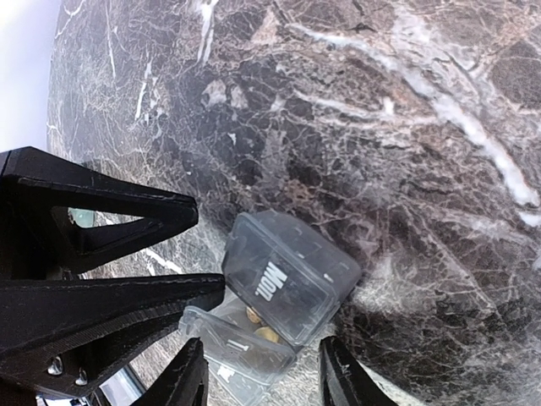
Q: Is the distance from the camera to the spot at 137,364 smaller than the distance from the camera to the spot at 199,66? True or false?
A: False
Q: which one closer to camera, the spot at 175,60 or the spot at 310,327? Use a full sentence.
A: Of the spot at 175,60 and the spot at 310,327, the shallower in depth is the spot at 310,327.
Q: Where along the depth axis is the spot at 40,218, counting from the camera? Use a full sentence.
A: From where the picture was taken, the spot at 40,218 is about 8.8 centimetres away.
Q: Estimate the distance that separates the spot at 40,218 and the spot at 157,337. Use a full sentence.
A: The estimated distance from the spot at 157,337 to the spot at 40,218 is 6.4 centimetres.
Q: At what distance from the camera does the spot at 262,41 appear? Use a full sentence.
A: The distance between the camera and the spot at 262,41 comes out to 9.6 centimetres.
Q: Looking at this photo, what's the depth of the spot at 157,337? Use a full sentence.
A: The z-distance from the camera to the spot at 157,337 is 9.4 centimetres.
